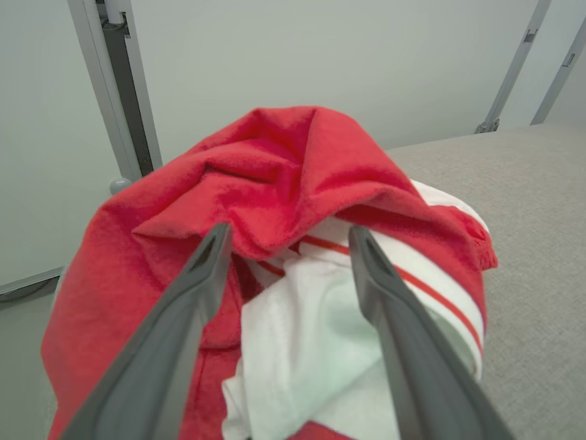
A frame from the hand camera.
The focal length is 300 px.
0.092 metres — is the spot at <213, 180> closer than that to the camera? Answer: no
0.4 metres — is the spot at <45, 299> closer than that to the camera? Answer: no
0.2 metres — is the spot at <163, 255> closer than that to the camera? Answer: yes
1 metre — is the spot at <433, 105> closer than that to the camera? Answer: yes
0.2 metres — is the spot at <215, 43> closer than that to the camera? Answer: no
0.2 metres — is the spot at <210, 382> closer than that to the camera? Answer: yes
